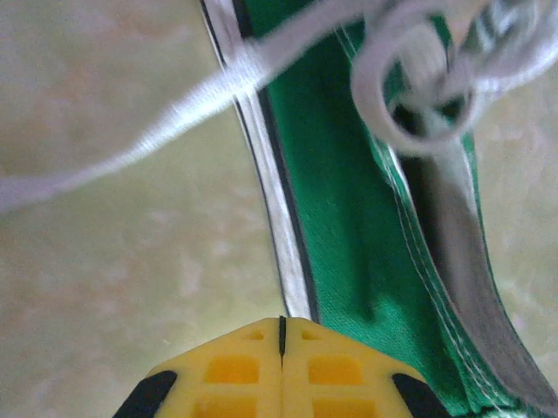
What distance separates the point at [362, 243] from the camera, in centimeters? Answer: 11.8
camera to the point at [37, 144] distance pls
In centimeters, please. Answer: 10.7
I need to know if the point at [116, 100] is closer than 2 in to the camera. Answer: no
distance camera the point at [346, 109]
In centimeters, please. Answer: 11.5
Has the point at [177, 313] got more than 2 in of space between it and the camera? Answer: yes
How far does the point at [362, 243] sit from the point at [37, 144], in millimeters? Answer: 110
